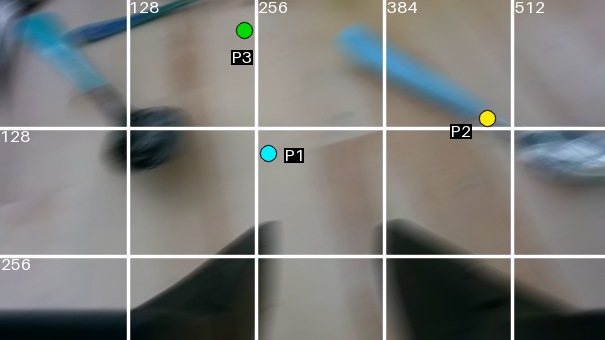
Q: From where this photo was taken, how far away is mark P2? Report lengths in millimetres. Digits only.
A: 189
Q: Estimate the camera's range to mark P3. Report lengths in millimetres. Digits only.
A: 239
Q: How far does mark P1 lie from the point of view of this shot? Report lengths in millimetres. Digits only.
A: 191
